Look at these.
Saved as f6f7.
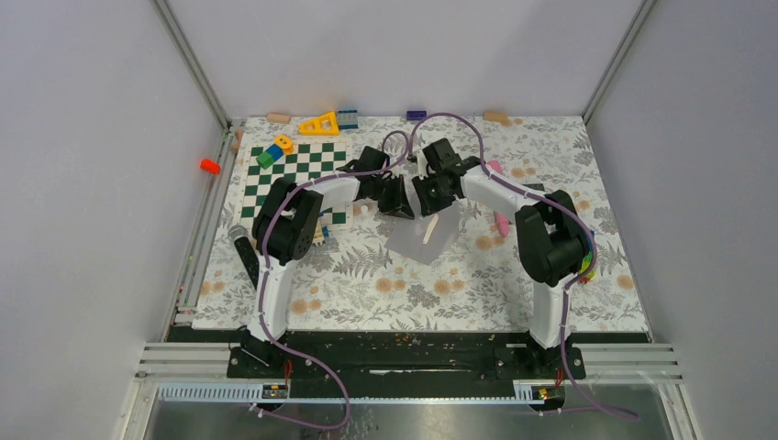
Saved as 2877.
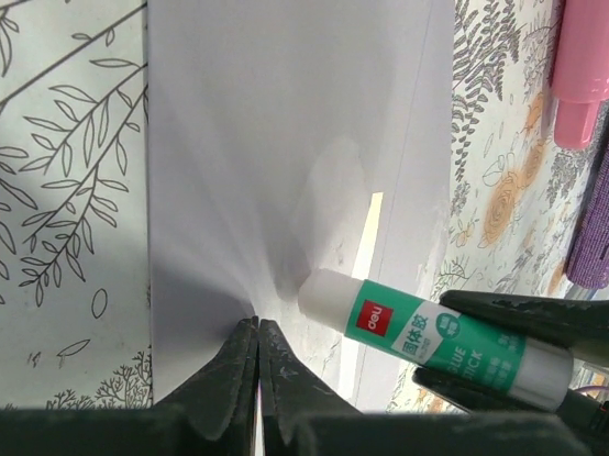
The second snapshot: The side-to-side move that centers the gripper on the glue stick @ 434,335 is 0.050 m right.
